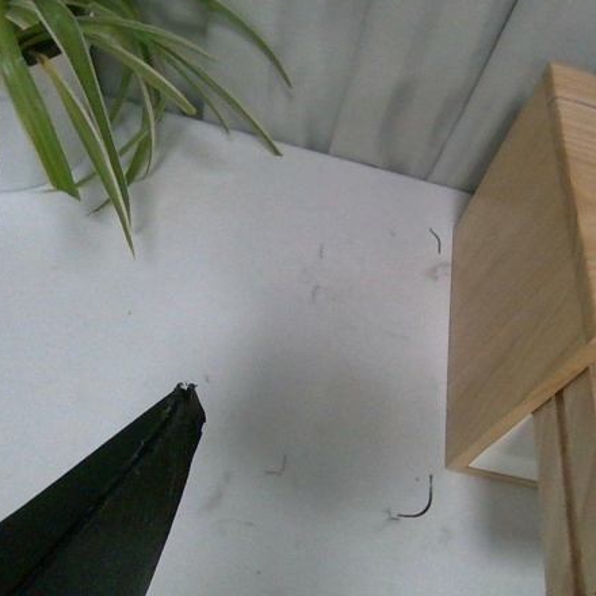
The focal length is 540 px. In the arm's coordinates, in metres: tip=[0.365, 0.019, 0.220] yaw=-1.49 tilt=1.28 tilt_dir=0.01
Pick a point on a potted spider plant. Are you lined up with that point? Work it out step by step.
Potted spider plant: pixel (18, 14)
Going straight down, the gripper lands: below the picture
Error right in the picture ≈ -0.217 m
Error up in the picture ≈ 0.314 m
Picture right, in the arm's axes = (cos(yaw), sin(yaw)) = (cos(-1.49), sin(-1.49)) = (0.081, -0.997)
Picture up, in the arm's axes = (-sin(yaw), cos(yaw)) = (0.997, 0.081)
Move = error right × picture right + error up × picture up = -0.217 × (0.081, -0.997) + 0.314 × (0.997, 0.081) = (0.295, 0.242) m
New position = tip + move = (0.365, 0.019) + (0.295, 0.242) = (0.660, 0.261) m
Distance to move = √(0.295² + 0.242²) = 0.382 m
Lined up (within 0.02 m)? 0.382 ≥ 0.02, so no
